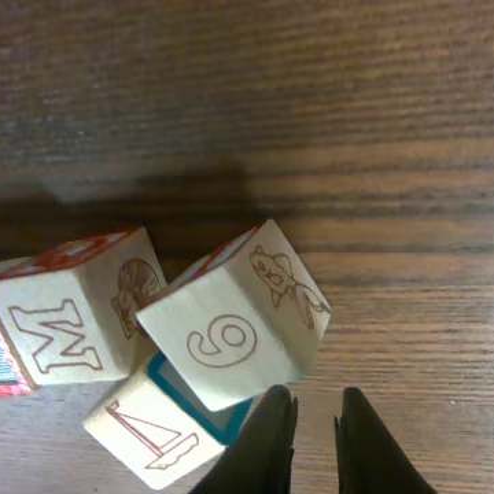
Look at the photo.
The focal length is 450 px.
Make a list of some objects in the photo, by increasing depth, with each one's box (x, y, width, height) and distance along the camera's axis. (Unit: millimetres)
wooden alphabet block: [137, 221, 194, 189], 92 mm
wooden alphabet block: [84, 353, 167, 137], 111 mm

